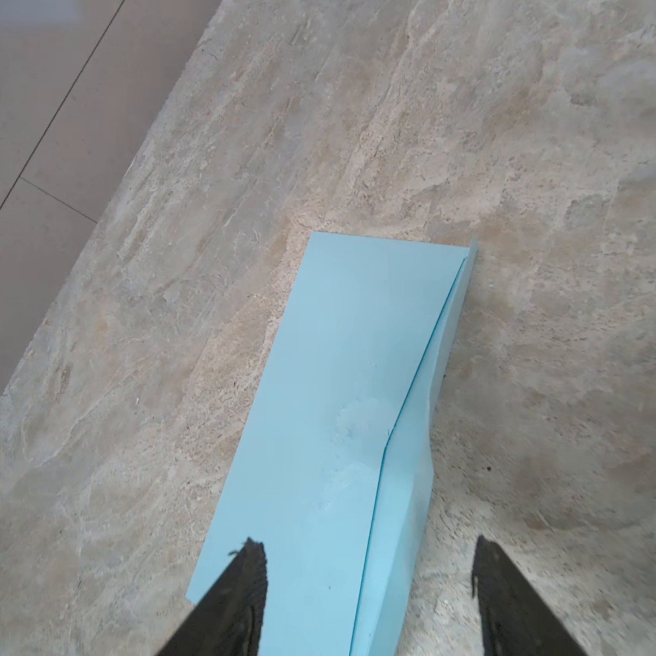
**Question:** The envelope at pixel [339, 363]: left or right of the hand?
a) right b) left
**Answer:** b) left

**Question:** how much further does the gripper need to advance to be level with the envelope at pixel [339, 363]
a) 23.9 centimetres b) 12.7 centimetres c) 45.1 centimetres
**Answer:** b) 12.7 centimetres

